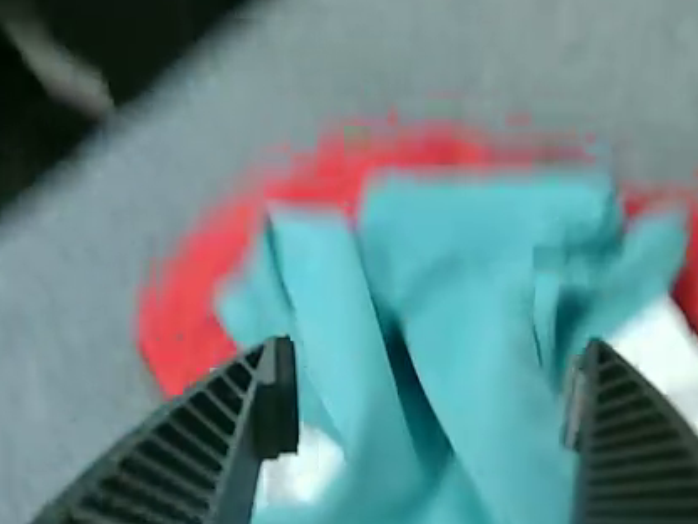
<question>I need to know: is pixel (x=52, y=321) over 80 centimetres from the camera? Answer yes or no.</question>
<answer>No</answer>
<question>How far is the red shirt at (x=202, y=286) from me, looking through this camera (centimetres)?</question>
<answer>36 centimetres</answer>
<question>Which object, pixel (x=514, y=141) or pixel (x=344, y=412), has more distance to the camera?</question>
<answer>Pixel (x=514, y=141)</answer>
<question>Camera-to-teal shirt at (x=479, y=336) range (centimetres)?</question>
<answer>23 centimetres</answer>
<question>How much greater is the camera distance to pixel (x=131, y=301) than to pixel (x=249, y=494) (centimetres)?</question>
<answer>27 centimetres</answer>
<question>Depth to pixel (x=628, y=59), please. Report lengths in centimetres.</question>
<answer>39 centimetres</answer>
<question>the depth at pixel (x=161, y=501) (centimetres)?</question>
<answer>9 centimetres</answer>
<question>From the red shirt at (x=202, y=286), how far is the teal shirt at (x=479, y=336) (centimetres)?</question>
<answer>17 centimetres</answer>
